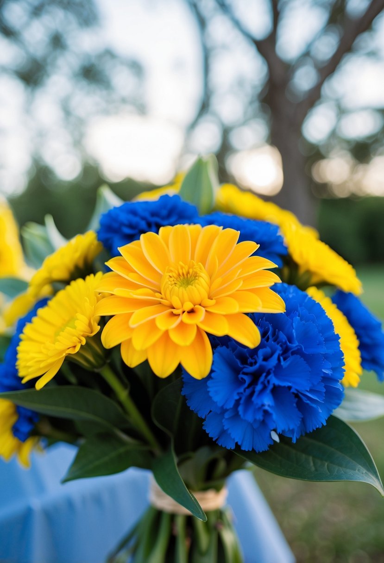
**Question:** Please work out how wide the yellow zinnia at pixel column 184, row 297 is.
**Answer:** Around 7.8cm across.

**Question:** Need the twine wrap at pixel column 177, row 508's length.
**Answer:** It's about 4.5cm long.

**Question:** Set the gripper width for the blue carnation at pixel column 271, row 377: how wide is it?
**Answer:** That'd be about 6.9cm.

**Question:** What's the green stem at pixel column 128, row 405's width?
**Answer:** I'd say 0.5cm.

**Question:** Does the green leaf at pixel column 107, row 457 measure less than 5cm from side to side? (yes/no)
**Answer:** Yes.

